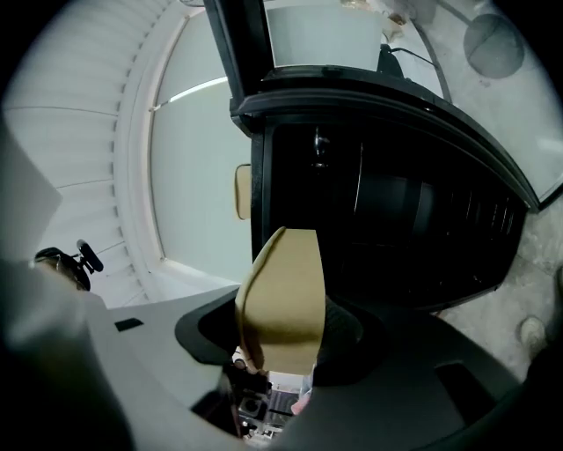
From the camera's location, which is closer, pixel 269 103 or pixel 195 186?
pixel 269 103

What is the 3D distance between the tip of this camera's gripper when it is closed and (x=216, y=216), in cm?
100.8

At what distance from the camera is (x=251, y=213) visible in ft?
0.668

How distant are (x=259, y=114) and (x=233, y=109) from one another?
4.3 cm

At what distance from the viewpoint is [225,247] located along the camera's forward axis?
1.037 metres

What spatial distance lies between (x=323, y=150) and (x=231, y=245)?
0.998m

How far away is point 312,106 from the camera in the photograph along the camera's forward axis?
0.109 m

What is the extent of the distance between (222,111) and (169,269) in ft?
5.270

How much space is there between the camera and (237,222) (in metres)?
0.954

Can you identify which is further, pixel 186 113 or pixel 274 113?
pixel 186 113

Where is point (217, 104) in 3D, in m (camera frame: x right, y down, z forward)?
(-0.490, -0.885, 0.744)

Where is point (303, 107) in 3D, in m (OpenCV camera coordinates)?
(0.022, -0.120, 0.113)

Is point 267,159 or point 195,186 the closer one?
point 267,159

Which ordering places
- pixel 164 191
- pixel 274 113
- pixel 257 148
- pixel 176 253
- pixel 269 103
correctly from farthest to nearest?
pixel 176 253, pixel 164 191, pixel 257 148, pixel 274 113, pixel 269 103

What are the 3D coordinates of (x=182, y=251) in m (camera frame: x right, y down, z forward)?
(-1.030, 0.305, 1.158)

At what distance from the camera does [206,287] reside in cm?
102.1

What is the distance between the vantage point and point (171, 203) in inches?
40.35

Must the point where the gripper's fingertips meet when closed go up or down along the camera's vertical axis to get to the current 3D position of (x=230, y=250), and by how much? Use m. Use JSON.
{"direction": "down", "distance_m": 0.184}

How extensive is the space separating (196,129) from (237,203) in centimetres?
108.2

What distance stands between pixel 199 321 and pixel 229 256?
3.652 ft

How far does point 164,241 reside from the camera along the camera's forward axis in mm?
1186

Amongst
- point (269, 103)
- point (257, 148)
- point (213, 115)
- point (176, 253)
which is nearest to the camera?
point (269, 103)

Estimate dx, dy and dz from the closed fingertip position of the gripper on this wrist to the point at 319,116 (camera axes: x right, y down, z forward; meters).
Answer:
(0.054, -0.185, 0.032)

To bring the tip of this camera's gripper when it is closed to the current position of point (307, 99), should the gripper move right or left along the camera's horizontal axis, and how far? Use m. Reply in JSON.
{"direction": "right", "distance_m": 0.031}

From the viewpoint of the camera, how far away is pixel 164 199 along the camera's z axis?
103.6cm

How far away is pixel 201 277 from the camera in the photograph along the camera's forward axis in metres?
1.120

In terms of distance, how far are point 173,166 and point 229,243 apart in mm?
852
